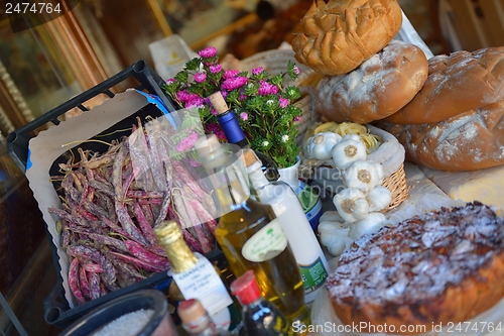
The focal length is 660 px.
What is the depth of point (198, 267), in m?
0.88
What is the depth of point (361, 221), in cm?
103.5
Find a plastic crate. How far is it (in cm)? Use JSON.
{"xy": [21, 159], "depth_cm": 106.4}
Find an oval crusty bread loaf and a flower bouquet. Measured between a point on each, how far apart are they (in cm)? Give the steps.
Oval crusty bread loaf: pixel (374, 86), depth ≈ 114.7 cm
Flower bouquet: pixel (246, 101), depth ≈ 108.8 cm
Difference across the image ≈ 22.6 cm
Depth difference = 114.7 − 108.8 = 5.9 cm
Distance = √(difference across the image² + depth difference²) = √(22.6² + 5.9²) = 23.4 cm
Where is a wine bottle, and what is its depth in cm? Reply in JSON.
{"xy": [253, 232], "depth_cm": 89.0}
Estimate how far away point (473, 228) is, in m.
0.85
